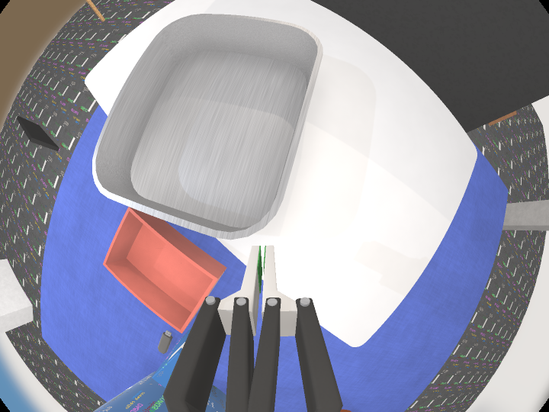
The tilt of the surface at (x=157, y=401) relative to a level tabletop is 78 degrees.
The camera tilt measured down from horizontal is 86 degrees.
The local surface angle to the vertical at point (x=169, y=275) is 90 degrees.
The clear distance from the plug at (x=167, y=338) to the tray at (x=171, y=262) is 46 mm.
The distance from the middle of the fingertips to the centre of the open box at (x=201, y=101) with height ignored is 160 mm.
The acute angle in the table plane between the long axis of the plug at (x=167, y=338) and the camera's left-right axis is 63 degrees.
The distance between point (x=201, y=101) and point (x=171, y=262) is 206 mm.
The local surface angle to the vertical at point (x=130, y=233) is 0 degrees.
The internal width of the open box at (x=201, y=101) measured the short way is 194 mm.
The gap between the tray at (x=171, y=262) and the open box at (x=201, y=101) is 5 mm.
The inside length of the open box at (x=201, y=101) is 233 mm.
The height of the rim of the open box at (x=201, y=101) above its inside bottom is 69 mm.
